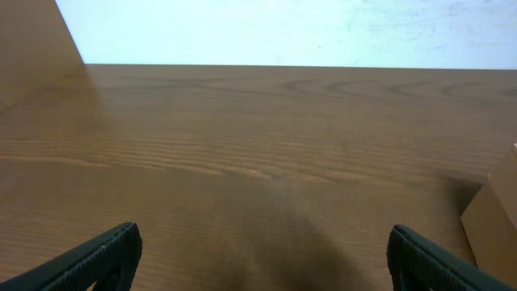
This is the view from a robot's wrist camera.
the box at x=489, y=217 forward distance from tips along the gripper's pointing direction - 10 cm.
left or right from the gripper to the box - Right.
